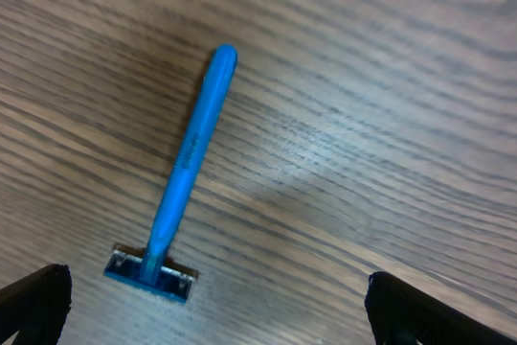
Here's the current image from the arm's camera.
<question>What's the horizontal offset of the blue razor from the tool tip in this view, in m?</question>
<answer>It's 0.033m to the left.</answer>
